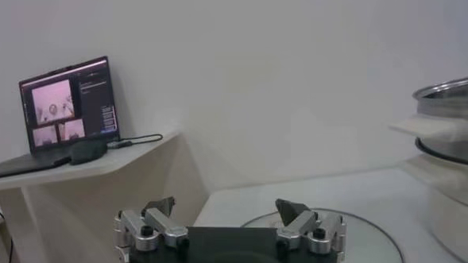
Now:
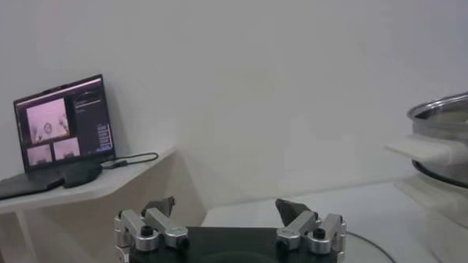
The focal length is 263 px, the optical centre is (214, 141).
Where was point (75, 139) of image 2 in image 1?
[80, 120]
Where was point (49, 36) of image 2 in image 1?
[54, 16]
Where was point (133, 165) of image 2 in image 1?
[139, 145]
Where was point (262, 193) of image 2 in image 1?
[263, 178]
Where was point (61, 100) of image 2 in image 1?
[66, 81]
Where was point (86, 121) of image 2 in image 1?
[90, 102]
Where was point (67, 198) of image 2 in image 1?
[74, 173]
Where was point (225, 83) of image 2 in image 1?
[230, 67]
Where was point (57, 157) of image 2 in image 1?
[62, 138]
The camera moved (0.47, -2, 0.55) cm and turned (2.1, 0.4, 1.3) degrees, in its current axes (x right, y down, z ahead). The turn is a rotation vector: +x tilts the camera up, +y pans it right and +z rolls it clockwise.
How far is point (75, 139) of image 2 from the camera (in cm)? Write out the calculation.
Match in image 1: (80, 120)
Lens distortion: small
Without the rotation = (80, 120) rotated by (-2.1, -0.4, -1.3) degrees = (78, 133)
Parallax in y = 133 - 139 = -6 px, too small to triangulate
Depth by eye ~ 84.6 cm
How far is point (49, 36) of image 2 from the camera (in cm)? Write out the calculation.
Match in image 1: (54, 16)
Lens distortion: small
Without the rotation = (54, 16) rotated by (-2.1, -0.4, -1.3) degrees = (51, 31)
Parallax in y = 31 - 36 = -5 px, too small to triangulate
Depth by eye ~ 86.9 cm
